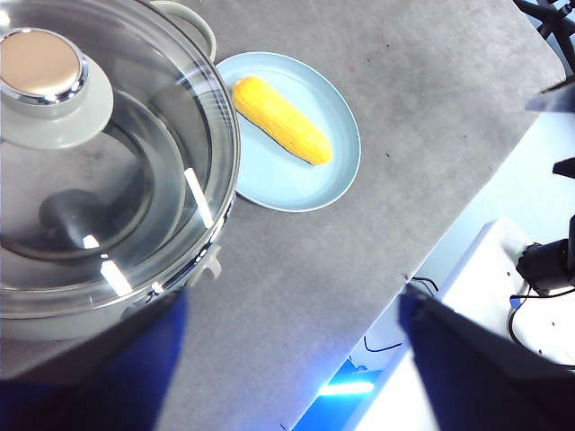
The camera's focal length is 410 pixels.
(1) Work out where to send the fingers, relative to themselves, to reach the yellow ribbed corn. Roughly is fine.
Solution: left by 4 centimeters, up by 3 centimeters, forward by 35 centimeters
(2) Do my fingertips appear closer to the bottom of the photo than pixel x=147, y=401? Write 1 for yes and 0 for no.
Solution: 0
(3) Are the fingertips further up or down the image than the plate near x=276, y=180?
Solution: down
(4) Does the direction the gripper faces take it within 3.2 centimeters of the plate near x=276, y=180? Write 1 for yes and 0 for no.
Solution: 0
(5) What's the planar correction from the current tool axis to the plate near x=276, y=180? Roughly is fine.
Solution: left by 2 centimeters, down by 5 centimeters
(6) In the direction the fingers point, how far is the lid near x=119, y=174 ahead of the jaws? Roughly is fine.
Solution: 22 centimeters
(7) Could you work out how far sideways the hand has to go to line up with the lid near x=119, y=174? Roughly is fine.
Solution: left by 15 centimeters
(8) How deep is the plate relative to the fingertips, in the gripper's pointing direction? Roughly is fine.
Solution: 33 centimeters
